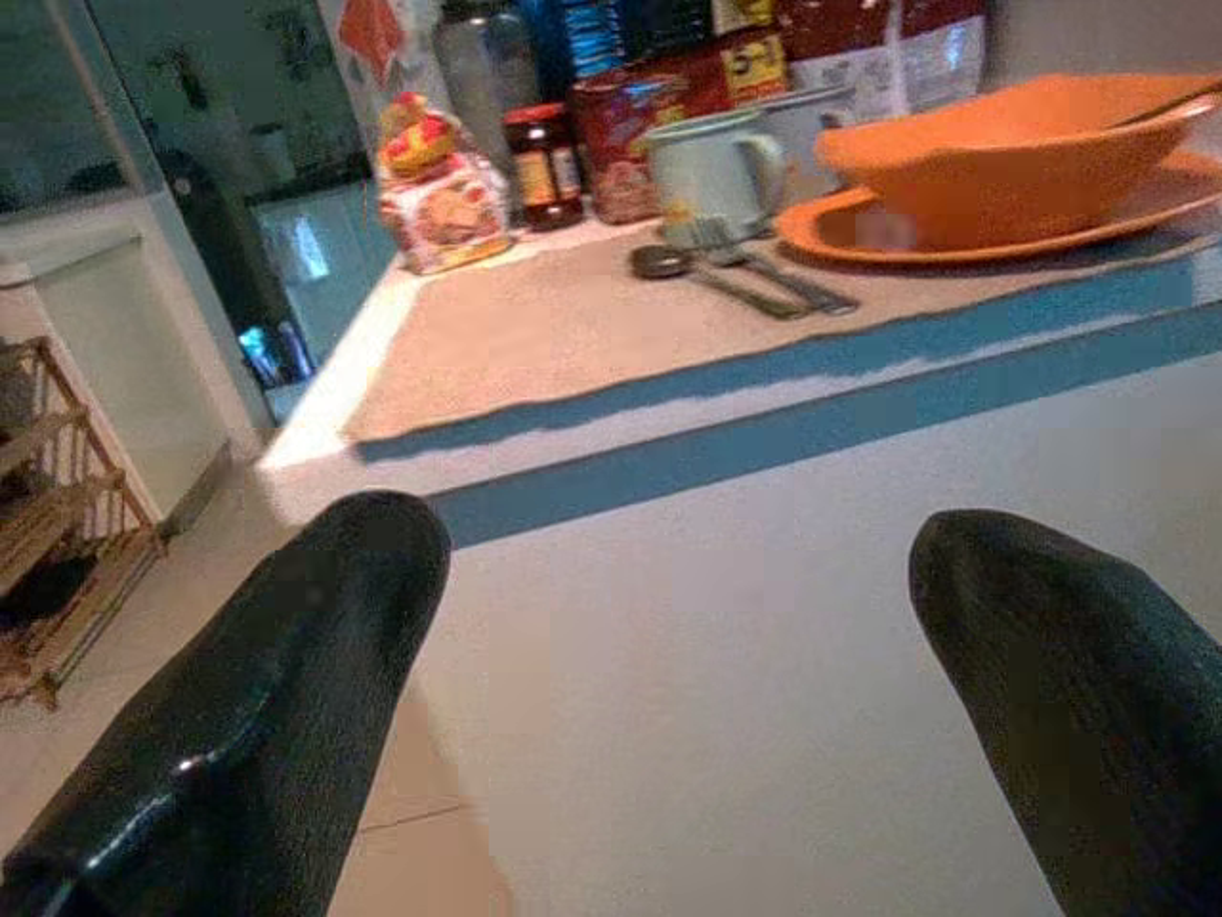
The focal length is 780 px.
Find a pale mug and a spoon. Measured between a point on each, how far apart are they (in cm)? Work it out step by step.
Pale mug: pixel (715, 167), depth ≈ 48.8 cm
Spoon: pixel (655, 262), depth ≈ 48.1 cm
Difference in the image plane ≈ 7.3 cm
Depth difference = 48.8 - 48.1 = 0.7 cm
Distance = sqrt(difference in the image plane^2 + depth difference^2) = sqrt(7.3^2 + 0.7^2) = 7.3 cm
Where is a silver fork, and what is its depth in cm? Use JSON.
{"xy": [711, 234], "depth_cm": 50.8}
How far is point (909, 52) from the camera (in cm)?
60.9
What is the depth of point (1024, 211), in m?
0.344
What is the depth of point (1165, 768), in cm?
6.0
